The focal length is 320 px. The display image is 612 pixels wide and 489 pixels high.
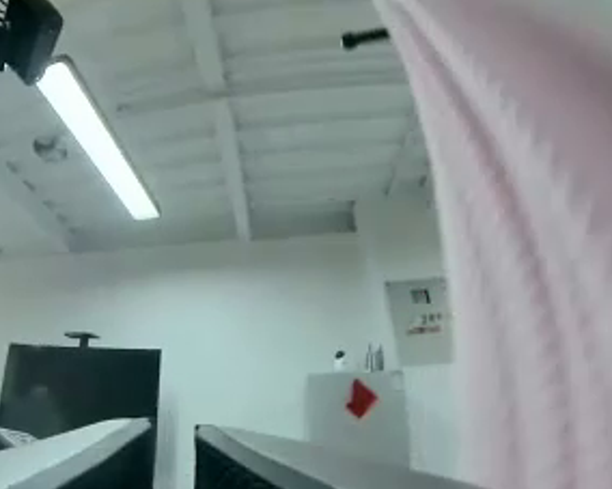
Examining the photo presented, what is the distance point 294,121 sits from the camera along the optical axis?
1939mm

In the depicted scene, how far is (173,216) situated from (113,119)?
3.400 feet

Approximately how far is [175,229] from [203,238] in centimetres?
27.7

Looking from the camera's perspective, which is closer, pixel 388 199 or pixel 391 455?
pixel 391 455

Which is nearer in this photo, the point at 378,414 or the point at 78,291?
the point at 378,414

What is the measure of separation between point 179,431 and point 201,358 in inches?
21.17

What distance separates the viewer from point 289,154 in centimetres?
217.0

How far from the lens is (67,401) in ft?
4.93

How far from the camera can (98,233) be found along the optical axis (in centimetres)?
254.7

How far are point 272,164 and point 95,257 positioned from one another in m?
1.74

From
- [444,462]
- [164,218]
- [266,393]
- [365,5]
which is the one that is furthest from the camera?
[164,218]

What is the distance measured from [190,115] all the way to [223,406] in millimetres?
1881

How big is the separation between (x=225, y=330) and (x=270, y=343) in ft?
1.11

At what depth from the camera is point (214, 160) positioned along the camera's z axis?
208.3 centimetres

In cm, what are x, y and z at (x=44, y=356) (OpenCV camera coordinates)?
(-168.7, 76.1, 159.5)

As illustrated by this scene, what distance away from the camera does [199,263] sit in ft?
8.17

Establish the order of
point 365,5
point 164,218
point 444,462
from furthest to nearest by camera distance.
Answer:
point 164,218, point 444,462, point 365,5

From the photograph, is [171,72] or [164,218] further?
[164,218]

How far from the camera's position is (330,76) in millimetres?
1707

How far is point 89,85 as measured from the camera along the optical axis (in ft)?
4.54

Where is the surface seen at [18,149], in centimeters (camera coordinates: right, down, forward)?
(-183.1, -69.6, 154.7)

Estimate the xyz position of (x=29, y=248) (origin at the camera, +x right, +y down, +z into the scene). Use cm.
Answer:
(-272.0, 0.3, 245.1)

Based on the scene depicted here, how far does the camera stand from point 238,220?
2.37 meters
